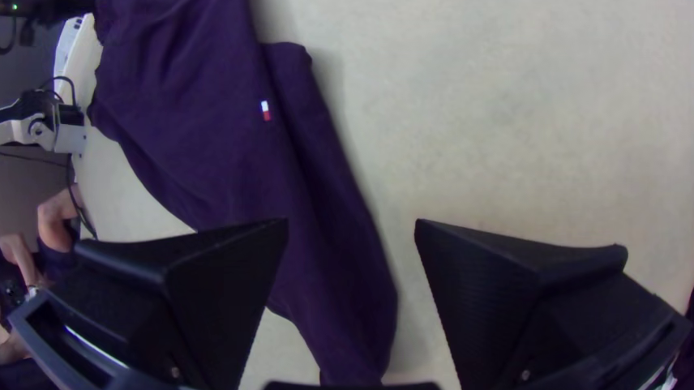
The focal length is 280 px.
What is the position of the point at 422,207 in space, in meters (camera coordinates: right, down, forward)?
(0.045, 0.008, 0.162)

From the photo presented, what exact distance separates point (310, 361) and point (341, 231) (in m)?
0.13

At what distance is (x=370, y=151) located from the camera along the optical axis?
0.550ft

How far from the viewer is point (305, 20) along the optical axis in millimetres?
170

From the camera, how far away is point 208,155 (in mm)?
166

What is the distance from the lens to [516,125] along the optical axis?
0.14 m

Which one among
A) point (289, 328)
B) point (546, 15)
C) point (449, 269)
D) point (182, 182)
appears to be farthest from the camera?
point (289, 328)

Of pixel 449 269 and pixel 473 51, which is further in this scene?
pixel 473 51

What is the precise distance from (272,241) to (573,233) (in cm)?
17.5

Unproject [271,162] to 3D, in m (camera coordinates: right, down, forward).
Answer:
(-0.043, -0.018, 0.153)

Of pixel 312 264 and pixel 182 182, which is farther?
pixel 182 182

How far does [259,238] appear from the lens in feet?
0.26

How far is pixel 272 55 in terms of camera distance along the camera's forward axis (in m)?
0.16

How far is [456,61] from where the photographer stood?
14.5 cm

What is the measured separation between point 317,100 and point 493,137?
108mm

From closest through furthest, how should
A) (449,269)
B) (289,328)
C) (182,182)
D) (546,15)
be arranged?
(449,269) < (546,15) < (182,182) < (289,328)

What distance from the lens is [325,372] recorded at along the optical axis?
15.7cm

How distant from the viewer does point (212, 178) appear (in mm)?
169

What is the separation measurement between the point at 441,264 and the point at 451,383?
162mm

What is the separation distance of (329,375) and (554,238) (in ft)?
0.55

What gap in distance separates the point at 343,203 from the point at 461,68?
108 millimetres

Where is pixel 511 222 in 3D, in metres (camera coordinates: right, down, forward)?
(0.099, 0.020, 0.147)

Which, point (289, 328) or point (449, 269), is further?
point (289, 328)
